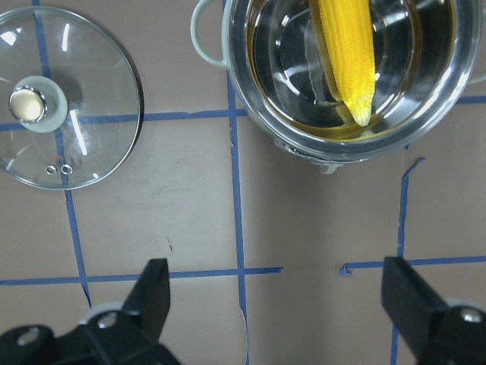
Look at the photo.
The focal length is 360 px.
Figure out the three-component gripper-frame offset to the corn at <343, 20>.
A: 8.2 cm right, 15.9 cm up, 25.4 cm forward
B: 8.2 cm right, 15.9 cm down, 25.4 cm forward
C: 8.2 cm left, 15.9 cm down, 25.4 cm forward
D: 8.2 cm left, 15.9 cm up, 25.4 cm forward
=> A
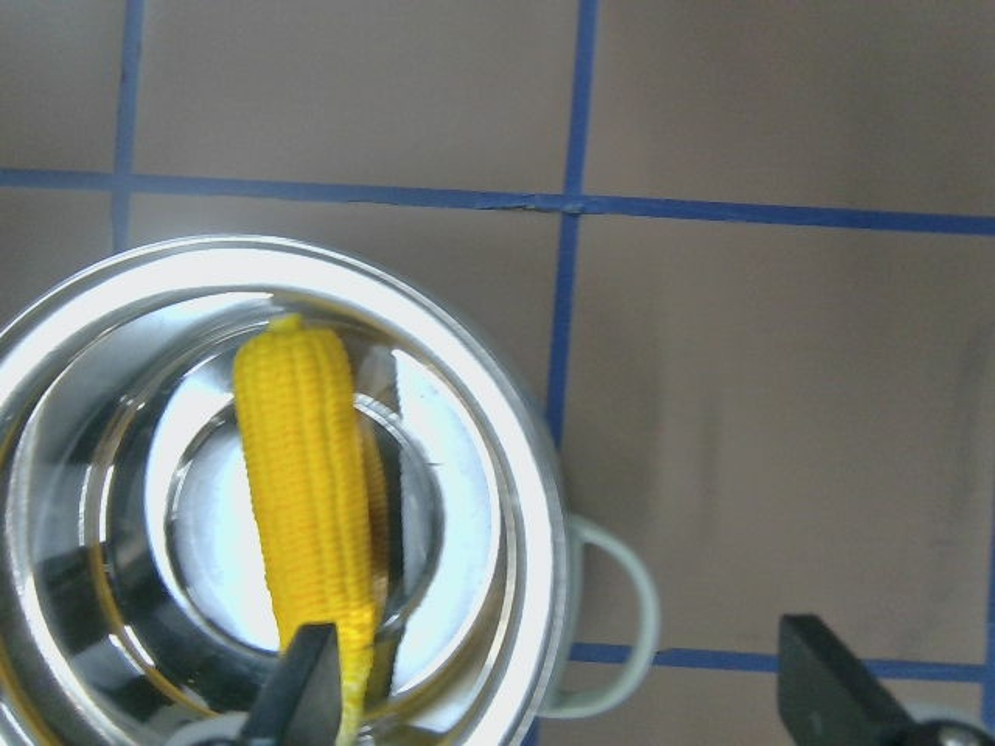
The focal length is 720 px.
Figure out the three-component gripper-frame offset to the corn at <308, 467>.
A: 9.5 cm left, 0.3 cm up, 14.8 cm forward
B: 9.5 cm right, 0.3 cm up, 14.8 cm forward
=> A
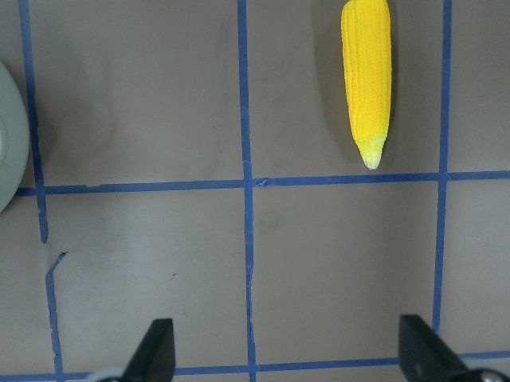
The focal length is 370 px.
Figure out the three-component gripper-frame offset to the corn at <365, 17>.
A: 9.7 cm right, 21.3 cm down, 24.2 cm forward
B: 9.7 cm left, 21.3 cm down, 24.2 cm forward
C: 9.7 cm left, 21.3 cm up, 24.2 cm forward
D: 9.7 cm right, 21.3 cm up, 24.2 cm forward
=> D
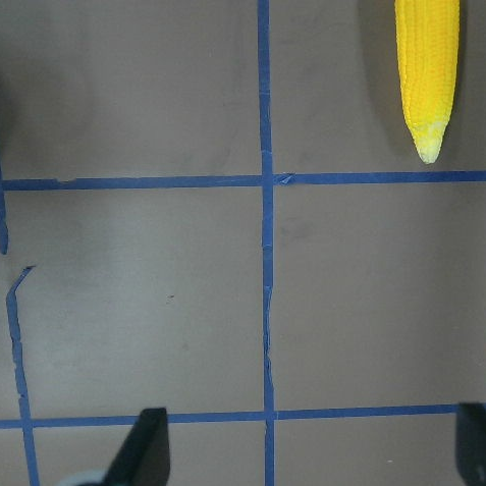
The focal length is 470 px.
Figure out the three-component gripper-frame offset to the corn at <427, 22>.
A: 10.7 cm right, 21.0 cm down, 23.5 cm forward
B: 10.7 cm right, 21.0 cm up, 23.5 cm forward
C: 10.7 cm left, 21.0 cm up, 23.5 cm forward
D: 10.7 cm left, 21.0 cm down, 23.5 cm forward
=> B
